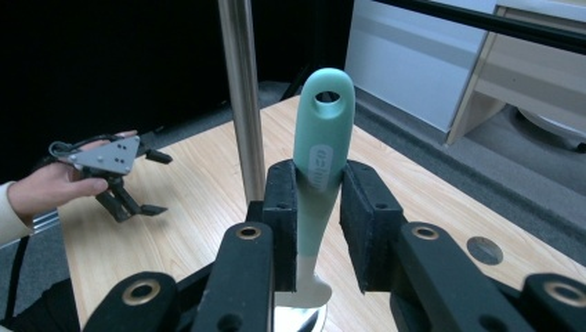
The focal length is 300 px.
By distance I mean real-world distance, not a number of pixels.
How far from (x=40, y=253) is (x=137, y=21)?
104.2cm

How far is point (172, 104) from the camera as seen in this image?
5.336 feet

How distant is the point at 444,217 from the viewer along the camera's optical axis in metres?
0.497

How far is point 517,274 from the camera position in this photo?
0.421m

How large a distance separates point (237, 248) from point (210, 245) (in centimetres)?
43.2

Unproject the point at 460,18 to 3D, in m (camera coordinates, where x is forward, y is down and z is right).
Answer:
(0.991, -0.488, 0.560)

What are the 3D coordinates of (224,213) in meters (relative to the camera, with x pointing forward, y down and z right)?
(0.514, 0.082, -0.116)

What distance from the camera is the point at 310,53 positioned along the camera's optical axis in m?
1.546

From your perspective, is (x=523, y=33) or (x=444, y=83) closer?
(x=523, y=33)

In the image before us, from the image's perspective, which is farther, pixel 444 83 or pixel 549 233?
pixel 444 83

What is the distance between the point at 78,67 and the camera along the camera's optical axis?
124.8 cm

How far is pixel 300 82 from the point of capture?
5.395 feet

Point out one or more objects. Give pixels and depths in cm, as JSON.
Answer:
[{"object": "pole", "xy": [242, 97], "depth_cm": 18.4}, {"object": "handle", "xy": [322, 139], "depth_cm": 9.4}]

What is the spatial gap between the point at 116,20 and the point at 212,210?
1.164 meters

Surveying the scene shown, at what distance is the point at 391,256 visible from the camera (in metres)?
0.078

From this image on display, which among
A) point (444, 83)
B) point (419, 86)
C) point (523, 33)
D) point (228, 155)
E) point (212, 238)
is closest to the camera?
point (212, 238)

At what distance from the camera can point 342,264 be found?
0.438m

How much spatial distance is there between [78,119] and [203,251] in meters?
1.278
